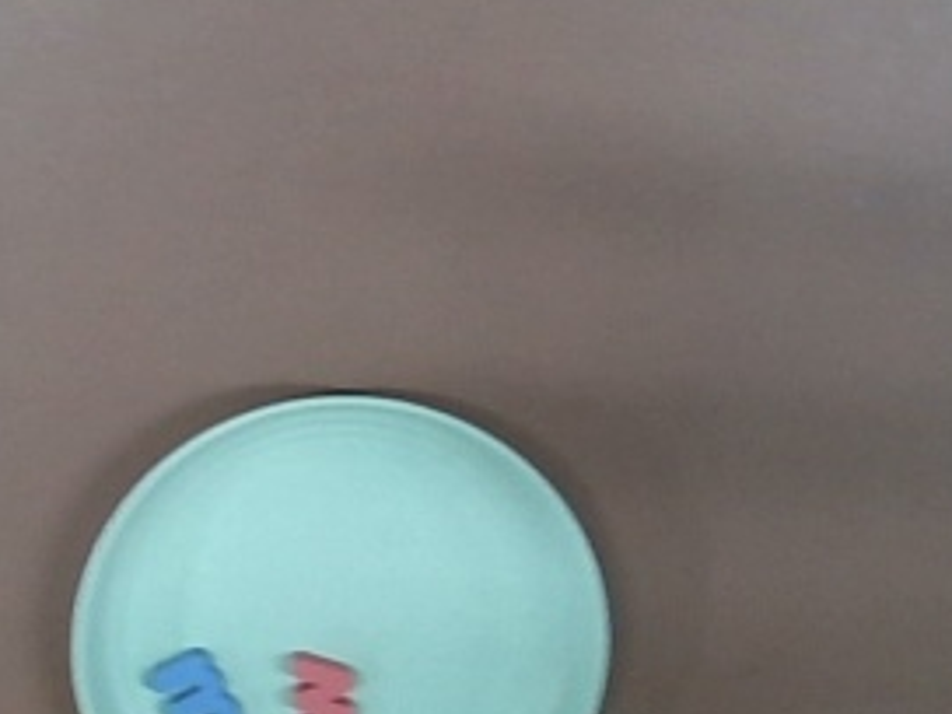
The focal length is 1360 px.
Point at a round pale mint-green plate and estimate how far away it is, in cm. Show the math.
Location: (337, 645)
Opposite edges: (75, 644), (607, 644)
Apparent span = 607 - 75 = 532 px
Actual span ~ 20.0 cm
Depth = focal length * actual span / apparent span = 1360 * 20.0 / 532 = 51.1 cm
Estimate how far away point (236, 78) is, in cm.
49.2
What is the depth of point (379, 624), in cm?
52.9
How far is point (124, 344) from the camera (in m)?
0.508
